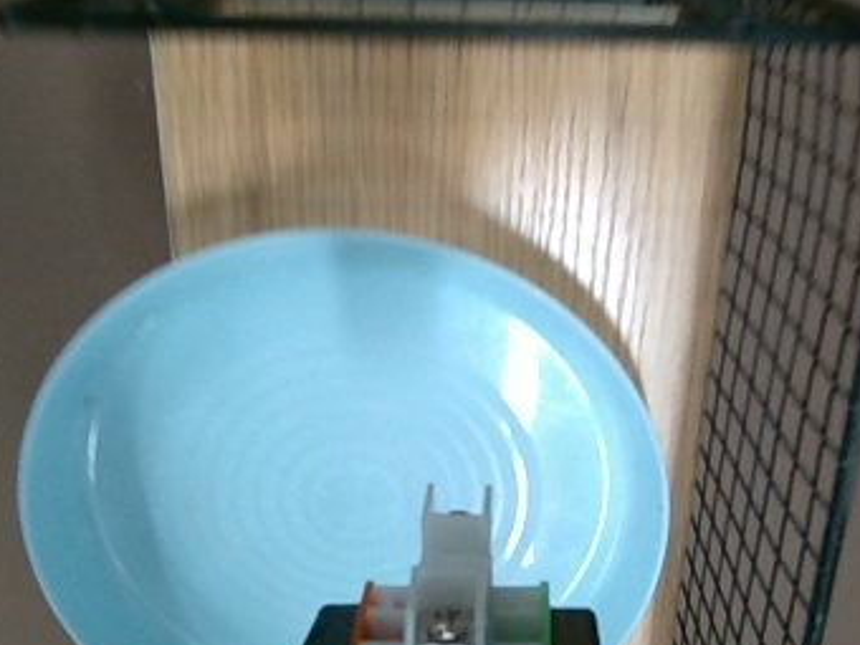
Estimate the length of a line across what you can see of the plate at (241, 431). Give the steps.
Actual size ≈ 17.7 cm
Edge pixels: (22, 506), (645, 414)
Size in pixels = √((645 - 22)² + (506 - 414)²) = 630 px
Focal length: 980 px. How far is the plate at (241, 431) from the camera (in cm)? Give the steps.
Distance from the camera = focal length × actual size / size in pixels = 980 × 17.7 / 630 = 27.5 cm
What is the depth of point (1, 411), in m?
0.456
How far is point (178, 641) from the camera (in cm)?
31.2
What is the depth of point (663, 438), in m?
0.300
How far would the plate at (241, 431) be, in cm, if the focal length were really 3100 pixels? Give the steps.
Distance from the camera = focal length × actual size / size in pixels = 3100 × 17.7 / 630 = 87.1 cm
